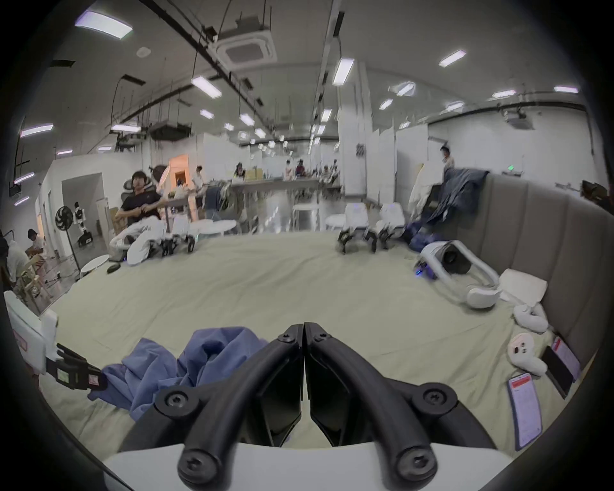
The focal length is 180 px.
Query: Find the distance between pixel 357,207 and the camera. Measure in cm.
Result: about 73.4 centimeters
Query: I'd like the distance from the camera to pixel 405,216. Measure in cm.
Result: about 322.1 centimeters
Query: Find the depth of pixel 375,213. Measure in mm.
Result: about 3624 millimeters
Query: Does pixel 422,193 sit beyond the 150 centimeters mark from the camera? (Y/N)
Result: N
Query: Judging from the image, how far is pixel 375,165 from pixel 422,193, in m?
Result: about 4.186 meters
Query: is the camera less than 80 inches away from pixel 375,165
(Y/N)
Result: N
